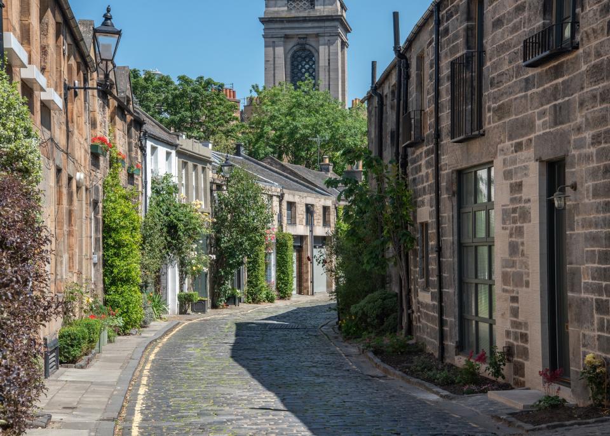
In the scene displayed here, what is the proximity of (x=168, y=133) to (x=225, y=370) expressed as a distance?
1950 centimetres

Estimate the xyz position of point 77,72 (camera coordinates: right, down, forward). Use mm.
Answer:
(-4902, -3147, 19828)

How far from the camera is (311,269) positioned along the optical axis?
5128cm

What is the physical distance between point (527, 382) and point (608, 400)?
91.6 inches

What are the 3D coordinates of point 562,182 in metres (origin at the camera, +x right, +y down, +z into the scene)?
(3.22, -0.44, 11.50)

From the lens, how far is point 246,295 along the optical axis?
136 ft

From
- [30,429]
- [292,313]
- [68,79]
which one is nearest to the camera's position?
[30,429]

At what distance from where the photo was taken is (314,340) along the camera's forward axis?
2281 cm

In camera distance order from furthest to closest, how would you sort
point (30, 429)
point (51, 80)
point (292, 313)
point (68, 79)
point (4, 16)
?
point (292, 313)
point (68, 79)
point (51, 80)
point (4, 16)
point (30, 429)

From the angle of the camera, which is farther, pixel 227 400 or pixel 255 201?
pixel 255 201

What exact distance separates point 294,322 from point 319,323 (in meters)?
0.82

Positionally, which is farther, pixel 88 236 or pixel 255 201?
pixel 255 201

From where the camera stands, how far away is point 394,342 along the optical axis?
58.1 ft

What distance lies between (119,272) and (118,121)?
15.5 ft

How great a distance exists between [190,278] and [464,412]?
2454cm

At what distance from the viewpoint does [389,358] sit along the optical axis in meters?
17.2

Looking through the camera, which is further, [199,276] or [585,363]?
[199,276]

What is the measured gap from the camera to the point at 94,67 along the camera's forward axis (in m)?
21.4

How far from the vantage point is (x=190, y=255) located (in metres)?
32.7

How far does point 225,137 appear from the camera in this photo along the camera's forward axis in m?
63.8

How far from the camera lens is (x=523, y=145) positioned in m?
12.2

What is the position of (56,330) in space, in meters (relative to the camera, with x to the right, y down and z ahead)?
(-4.41, 1.99, 16.31)

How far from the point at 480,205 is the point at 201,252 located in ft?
68.3
